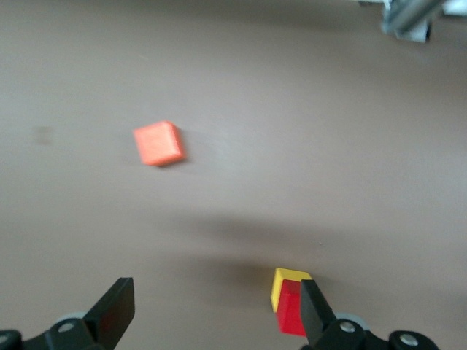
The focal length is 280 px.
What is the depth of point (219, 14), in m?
0.430
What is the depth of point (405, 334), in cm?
9.9
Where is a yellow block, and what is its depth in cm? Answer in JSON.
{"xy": [282, 273], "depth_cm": 41.9}
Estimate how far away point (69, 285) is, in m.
0.442
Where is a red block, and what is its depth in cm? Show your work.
Location: (289, 320)
Endpoints: (286, 280), (291, 334)
Apparent size = sqrt((291 - 286)^2 + (334 - 280)^2) = 54 px
Physical size: about 6.7 cm
Depth = focal length * physical size / apparent size = 280 * 6.7 / 54 = 34.7 cm
